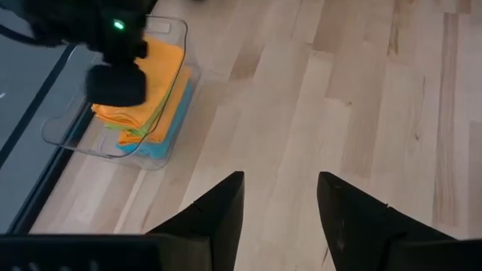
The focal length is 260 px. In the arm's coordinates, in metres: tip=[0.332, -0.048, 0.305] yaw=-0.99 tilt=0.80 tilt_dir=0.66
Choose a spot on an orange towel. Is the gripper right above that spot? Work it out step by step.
Orange towel: pixel (128, 138)
Spot straight below the gripper: (284, 244)
Offset right in the picture ~ -0.242 m
Offset up in the picture ~ 0.156 m
Picture right, in the arm's axes = (cos(yaw), sin(yaw)) = (cos(-0.99), sin(-0.99)) = (0.549, -0.836)
Picture up, in the arm's axes = (-sin(yaw), cos(yaw)) = (0.836, 0.549)
Move = offset right * picture right + offset up * picture up = -0.242 * (0.549, -0.836) + 0.156 * (0.836, 0.549) = (-0.002, 0.288) m
Goal = tip + move = (0.332, -0.048) + (-0.002, 0.288) = (0.330, 0.240) m
Distance to move = sqrt((-0.002)**2 + 0.288**2) = 0.288 m
Lined up (within 0.02 m)? 0.288 >= 0.02, so no
